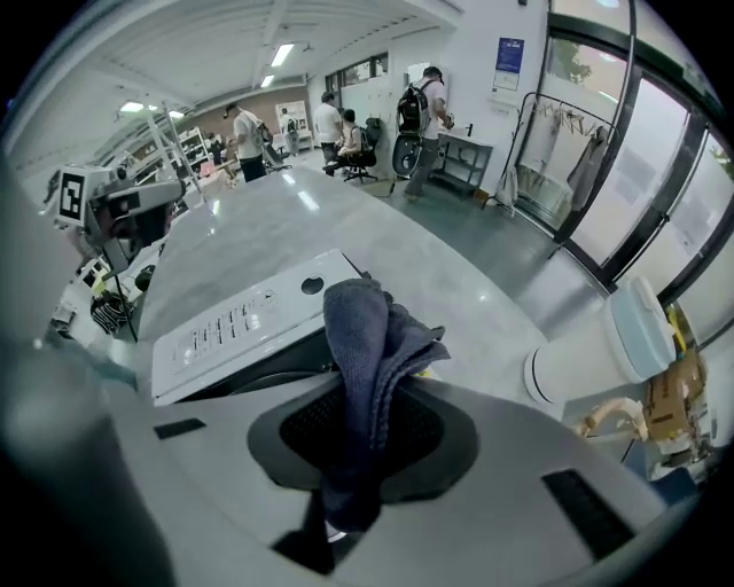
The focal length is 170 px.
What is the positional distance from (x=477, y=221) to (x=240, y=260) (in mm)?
2128

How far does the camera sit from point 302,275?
17.4 cm

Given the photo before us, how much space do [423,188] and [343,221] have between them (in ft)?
7.593

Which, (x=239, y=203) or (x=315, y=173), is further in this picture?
(x=315, y=173)

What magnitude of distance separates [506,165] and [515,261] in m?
1.210

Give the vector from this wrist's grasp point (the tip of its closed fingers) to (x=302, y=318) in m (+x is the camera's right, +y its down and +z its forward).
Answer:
(-0.049, -0.027, 0.038)

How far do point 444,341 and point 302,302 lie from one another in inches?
7.15

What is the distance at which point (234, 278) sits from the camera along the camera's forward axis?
289 millimetres

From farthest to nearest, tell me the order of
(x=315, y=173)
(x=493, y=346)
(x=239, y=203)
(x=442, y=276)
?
(x=315, y=173)
(x=239, y=203)
(x=442, y=276)
(x=493, y=346)

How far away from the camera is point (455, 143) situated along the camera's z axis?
1713 millimetres

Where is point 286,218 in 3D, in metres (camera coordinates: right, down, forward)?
(-0.207, -0.178, 0.403)

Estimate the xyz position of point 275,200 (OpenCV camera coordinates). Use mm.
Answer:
(-289, -278, 477)

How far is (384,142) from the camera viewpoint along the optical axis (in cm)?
230.4

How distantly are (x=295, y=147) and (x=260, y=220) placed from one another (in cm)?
569.6

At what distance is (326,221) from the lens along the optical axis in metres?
0.383

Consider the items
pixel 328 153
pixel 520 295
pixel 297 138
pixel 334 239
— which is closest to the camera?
pixel 334 239

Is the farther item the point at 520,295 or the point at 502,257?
the point at 502,257

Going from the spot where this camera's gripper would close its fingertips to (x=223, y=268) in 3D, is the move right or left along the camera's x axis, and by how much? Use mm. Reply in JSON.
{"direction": "left", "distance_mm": 299}

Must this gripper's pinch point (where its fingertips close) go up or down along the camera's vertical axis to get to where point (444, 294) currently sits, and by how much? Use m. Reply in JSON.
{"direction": "up", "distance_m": 0.044}

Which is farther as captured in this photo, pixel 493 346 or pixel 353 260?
pixel 353 260

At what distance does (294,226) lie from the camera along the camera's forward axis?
0.379 m

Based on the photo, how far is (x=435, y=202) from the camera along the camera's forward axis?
6.294 ft

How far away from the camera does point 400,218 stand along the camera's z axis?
0.383 m

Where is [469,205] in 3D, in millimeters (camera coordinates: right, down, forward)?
(1281, -1035, 1880)

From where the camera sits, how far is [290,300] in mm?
155

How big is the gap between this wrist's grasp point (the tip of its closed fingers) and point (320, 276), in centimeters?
10.0

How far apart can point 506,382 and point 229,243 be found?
0.596m
